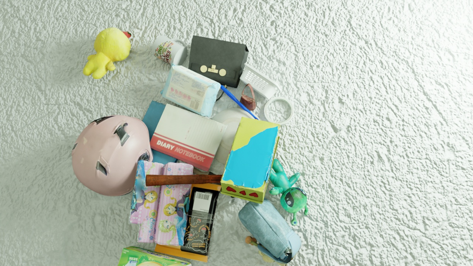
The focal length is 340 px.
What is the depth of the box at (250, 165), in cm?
93.3
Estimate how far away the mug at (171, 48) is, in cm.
113.0
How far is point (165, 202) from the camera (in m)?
0.938
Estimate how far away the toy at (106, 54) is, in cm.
114.2
